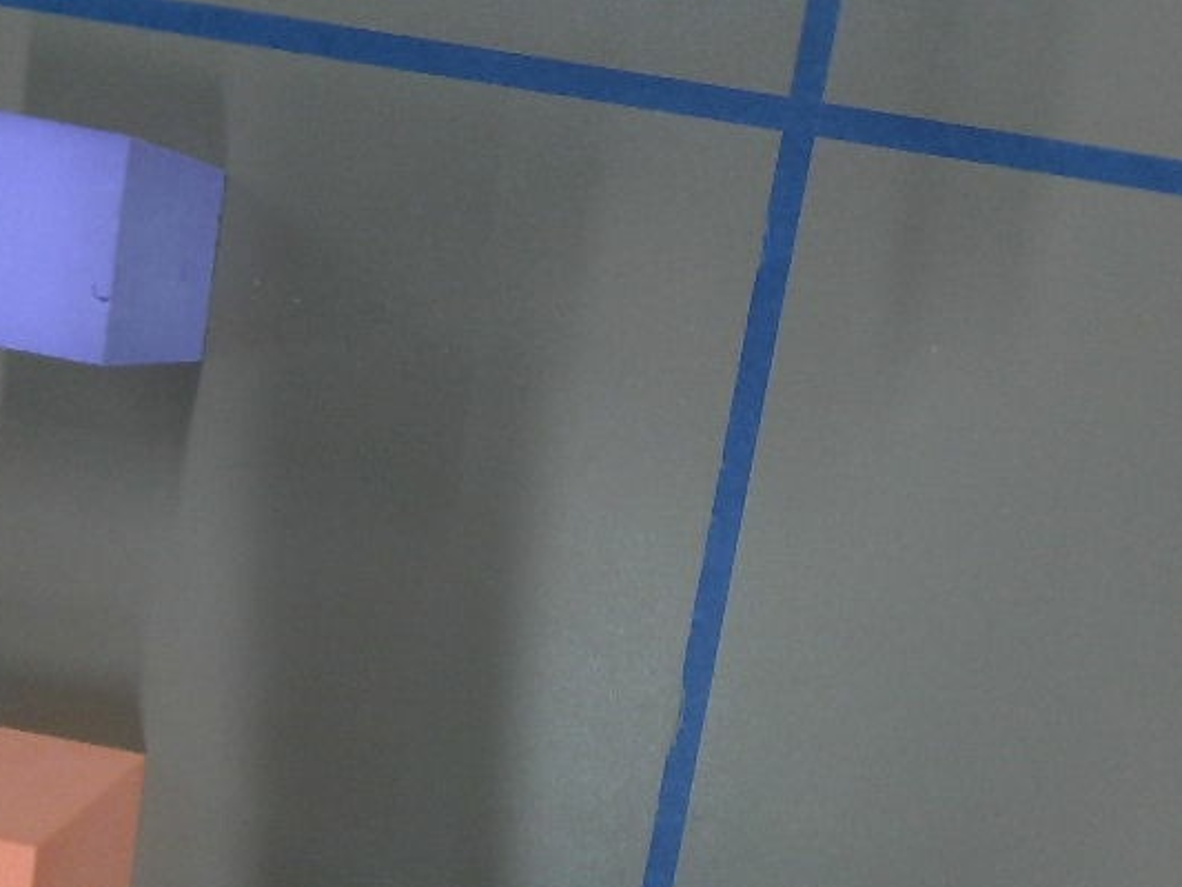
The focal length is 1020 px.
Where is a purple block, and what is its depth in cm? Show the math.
Position in the image: (52, 238)
Opposite edges: (33, 350), (72, 127)
Size in the image = √((72 - 33)² + (350 - 127)²) = 226 px
Physical size ≈ 5.9 cm
Depth = focal length · physical size / size in the image = 1020 · 5.9 / 226 = 26.6 cm
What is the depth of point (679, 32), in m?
0.31
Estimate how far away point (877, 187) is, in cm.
31.3
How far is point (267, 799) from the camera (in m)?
0.35
